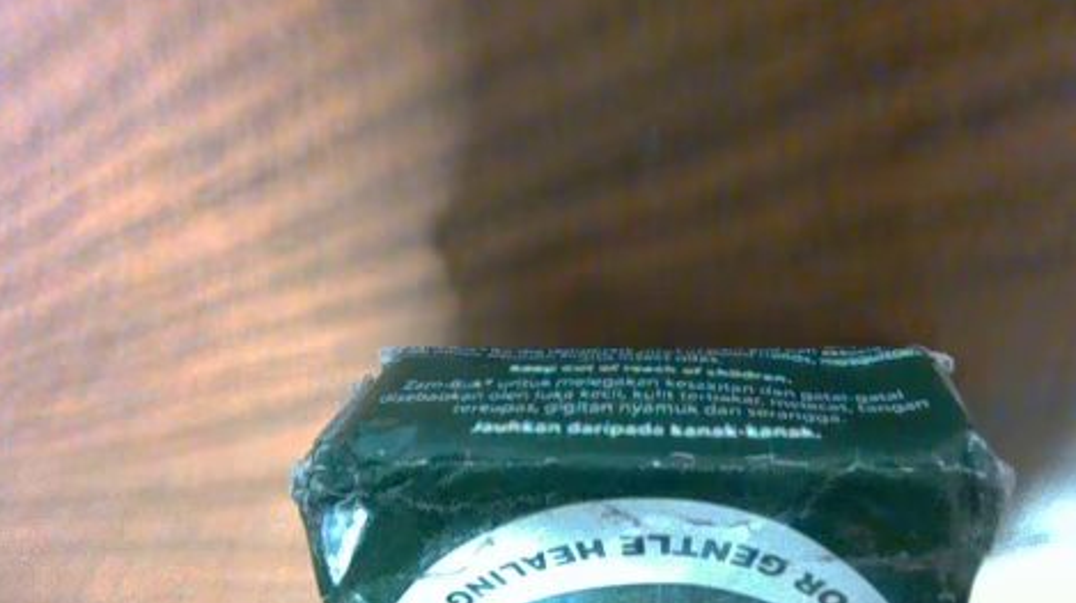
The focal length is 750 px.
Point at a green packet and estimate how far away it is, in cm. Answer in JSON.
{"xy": [650, 542], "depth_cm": 6.2}
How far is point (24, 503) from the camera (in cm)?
15.8
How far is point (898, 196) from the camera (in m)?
0.074
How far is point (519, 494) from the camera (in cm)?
6.1
